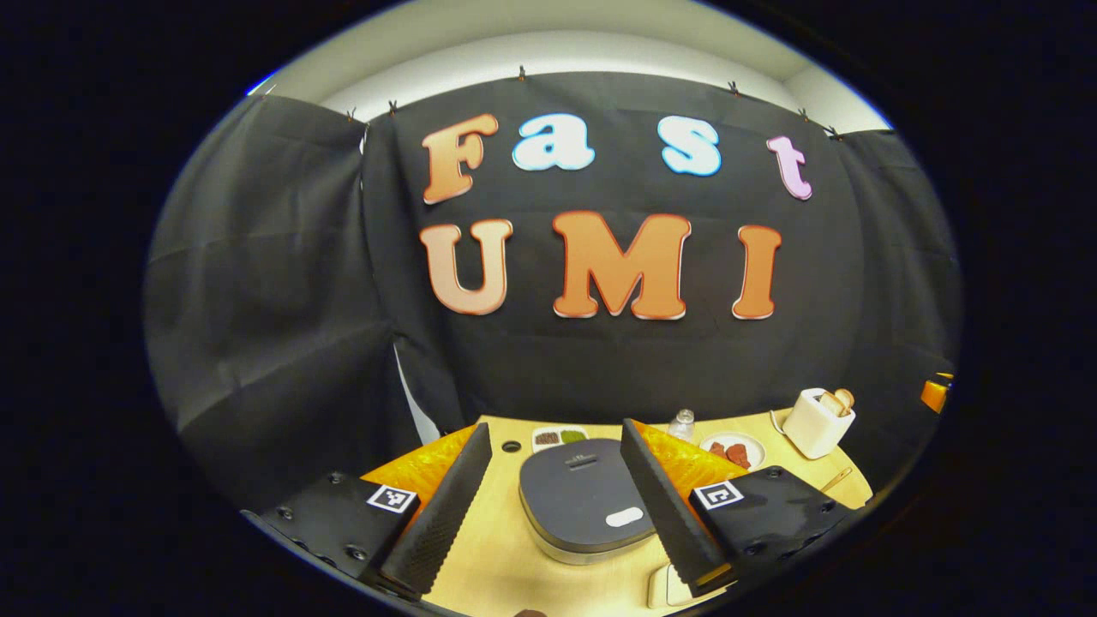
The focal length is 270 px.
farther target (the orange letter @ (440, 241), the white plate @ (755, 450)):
The orange letter
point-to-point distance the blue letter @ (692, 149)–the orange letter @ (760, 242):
364 millimetres
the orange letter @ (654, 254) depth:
667 millimetres
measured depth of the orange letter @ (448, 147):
687 millimetres
